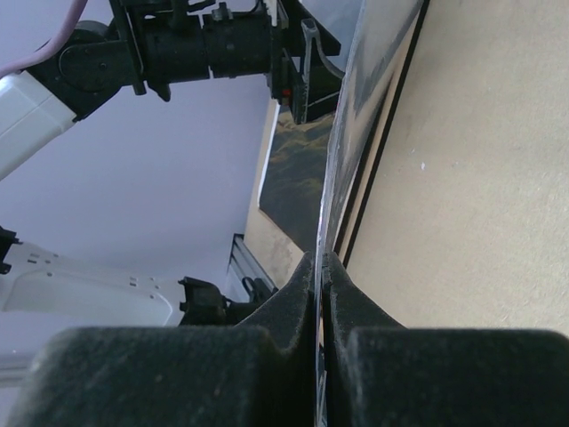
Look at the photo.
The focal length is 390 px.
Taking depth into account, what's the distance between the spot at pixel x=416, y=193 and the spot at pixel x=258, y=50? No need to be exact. Approximately 193mm
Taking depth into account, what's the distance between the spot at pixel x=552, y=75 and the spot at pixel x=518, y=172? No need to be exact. Approximately 62mm
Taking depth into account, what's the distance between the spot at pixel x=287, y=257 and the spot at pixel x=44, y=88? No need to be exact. Approximately 356mm
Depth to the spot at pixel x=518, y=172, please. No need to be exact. Approximately 236mm
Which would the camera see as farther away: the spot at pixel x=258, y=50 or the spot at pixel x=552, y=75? The spot at pixel x=258, y=50
